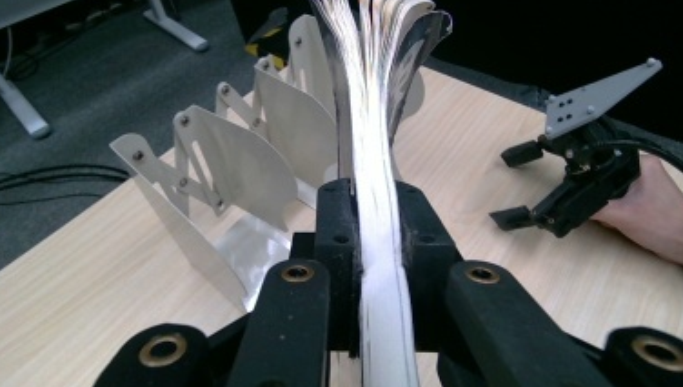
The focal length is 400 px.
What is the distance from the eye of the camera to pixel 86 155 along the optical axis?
1.409m

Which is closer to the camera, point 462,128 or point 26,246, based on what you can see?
point 462,128

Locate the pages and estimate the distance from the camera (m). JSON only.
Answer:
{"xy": [375, 84], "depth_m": 0.125}

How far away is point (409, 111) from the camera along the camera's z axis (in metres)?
0.371

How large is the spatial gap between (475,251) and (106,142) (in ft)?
4.842

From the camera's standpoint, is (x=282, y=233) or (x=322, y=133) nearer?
(x=322, y=133)

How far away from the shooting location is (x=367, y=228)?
0.300ft

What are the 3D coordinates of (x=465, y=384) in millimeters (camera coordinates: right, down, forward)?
(22, 34, 70)

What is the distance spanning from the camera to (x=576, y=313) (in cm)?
36.3

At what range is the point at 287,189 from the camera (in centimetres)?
33.5

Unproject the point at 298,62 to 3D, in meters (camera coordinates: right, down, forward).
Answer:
(-0.044, -0.133, 0.399)

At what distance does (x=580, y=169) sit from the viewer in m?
0.356

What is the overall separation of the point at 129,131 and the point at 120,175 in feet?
0.748

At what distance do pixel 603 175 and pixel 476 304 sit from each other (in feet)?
1.123

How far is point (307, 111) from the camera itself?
34.8 cm

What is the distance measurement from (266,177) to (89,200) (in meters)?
1.208

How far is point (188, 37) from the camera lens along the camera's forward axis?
1867mm

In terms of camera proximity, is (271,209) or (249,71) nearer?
(271,209)
